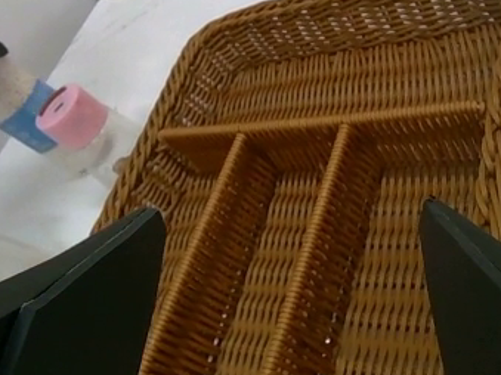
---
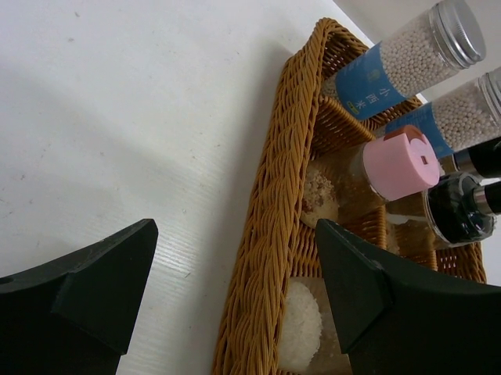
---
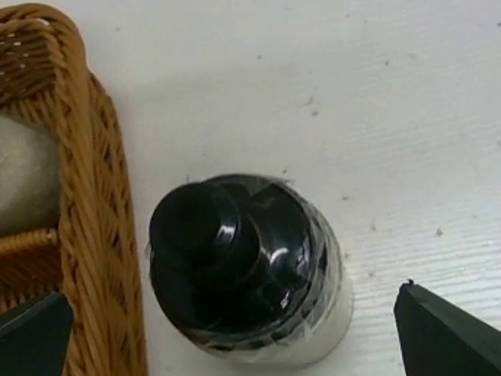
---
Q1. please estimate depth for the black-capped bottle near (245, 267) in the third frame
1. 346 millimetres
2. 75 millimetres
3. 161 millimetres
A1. 3.

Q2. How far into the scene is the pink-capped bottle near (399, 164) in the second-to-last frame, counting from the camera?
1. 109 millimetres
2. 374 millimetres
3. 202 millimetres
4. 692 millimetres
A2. 3.

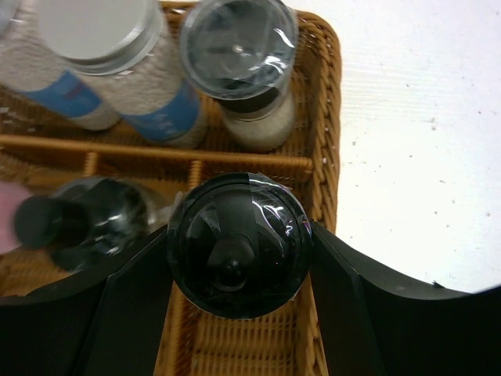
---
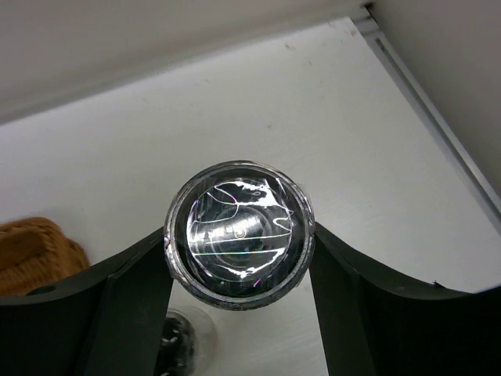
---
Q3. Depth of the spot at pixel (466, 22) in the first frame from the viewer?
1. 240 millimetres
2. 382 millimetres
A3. 2.

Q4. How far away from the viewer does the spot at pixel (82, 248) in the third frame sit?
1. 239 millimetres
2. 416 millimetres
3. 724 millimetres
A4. 1.

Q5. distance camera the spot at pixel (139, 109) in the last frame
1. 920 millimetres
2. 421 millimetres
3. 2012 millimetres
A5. 2.

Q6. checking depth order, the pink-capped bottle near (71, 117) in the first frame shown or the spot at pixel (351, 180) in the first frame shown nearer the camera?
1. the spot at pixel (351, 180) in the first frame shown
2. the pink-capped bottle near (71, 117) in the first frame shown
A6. 1.

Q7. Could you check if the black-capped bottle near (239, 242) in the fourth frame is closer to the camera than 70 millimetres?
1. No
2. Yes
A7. 1.

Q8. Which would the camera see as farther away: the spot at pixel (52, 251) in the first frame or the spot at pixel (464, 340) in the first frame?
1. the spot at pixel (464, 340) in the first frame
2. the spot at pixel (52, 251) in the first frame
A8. 2.

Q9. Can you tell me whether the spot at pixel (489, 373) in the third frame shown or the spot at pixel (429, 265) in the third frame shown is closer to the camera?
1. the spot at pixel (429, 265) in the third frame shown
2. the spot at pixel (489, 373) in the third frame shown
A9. 2.

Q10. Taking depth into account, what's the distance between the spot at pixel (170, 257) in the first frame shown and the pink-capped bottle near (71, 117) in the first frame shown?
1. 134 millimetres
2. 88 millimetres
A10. 1.

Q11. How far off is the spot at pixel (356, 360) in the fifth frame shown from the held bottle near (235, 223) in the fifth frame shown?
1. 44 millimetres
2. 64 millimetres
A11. 2.

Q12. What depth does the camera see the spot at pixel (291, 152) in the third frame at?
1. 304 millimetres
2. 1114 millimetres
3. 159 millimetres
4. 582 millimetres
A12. 1.

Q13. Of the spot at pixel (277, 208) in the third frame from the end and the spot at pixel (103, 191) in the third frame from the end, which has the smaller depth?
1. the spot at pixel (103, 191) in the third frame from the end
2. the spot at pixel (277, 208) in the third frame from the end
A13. 2.

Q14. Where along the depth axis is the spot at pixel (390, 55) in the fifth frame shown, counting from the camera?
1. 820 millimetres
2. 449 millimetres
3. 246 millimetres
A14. 2.

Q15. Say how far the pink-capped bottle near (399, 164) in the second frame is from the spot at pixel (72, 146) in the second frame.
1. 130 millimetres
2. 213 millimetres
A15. 2.

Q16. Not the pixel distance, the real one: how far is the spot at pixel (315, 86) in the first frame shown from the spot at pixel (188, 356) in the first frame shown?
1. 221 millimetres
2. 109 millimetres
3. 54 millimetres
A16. 1.

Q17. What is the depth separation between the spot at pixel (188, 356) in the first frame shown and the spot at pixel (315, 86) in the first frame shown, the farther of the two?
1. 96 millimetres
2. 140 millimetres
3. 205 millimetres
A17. 1.

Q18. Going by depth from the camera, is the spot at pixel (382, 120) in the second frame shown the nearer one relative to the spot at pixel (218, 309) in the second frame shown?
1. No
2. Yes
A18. 1.

